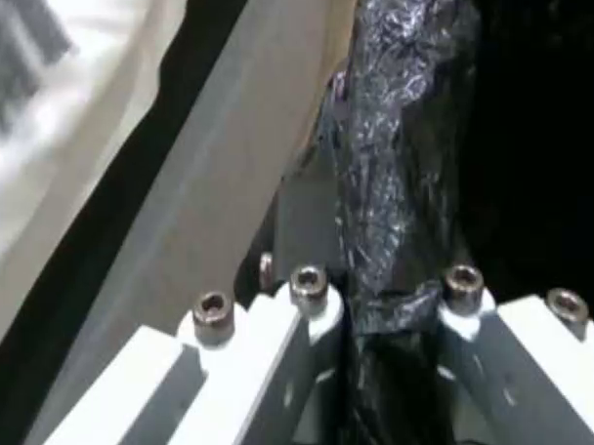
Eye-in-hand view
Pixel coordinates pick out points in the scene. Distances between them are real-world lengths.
Q1. what is distance between the point at x=45, y=384 and the point at x=307, y=275
A rough figure will do.
A1. Approx. 33 centimetres

Q2. Based on this photo, what's the distance between the point at x=63, y=394 and the point at x=326, y=238? A rough figure will do.
A2. Approx. 34 centimetres

Q3. From the camera, how far is the point at x=185, y=273? A rough figure will do.
A3. Approx. 49 centimetres

Q4. Which is nearer to us in this shot, the point at x=63, y=394 or the point at x=307, y=275?
A4. The point at x=307, y=275

Q5. How far is the point at x=229, y=34 from me, looking through this camera? A rough figure will do.
A5. Approx. 57 centimetres

Q6. What's the additional depth of the point at x=184, y=126 compared with the point at x=45, y=384? A rough figure will do.
A6. Approx. 14 centimetres

Q7. How far is the point at x=326, y=238 from me, looking through this camera? A rough figure will do.
A7. Approx. 11 centimetres

